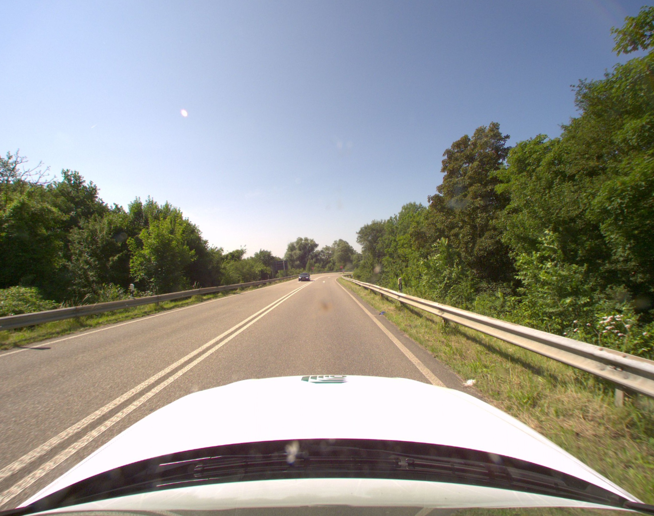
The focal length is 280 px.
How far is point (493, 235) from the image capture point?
59.4 ft

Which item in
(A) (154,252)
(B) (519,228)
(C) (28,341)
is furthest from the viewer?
(A) (154,252)

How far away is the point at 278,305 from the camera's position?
1266 cm

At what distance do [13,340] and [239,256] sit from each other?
42.8 meters

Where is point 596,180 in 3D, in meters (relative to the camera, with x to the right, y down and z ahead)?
(9.72, -2.74, 10.42)

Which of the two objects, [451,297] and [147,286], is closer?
[451,297]

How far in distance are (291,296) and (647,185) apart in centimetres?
1473

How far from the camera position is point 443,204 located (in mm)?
23121

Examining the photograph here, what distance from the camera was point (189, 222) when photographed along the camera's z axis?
29.1m

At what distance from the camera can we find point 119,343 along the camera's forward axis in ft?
19.9

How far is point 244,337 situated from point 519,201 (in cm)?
1163

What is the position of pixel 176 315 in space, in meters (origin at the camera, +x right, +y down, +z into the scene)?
(-5.68, 2.15, 10.24)

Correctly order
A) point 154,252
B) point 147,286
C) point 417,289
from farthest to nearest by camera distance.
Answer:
1. point 147,286
2. point 154,252
3. point 417,289

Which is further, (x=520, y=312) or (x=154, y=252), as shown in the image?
(x=154, y=252)

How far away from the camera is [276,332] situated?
697 cm

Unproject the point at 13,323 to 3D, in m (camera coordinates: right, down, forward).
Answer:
(-7.62, 1.58, 6.51)

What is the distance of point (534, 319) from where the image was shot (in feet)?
25.3

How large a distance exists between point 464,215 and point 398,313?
18307 mm

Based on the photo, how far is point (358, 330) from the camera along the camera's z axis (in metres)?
7.14

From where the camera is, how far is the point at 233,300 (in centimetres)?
1583

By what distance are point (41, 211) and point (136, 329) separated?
12.3 meters

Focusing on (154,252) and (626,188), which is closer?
(626,188)

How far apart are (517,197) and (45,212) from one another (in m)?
23.2
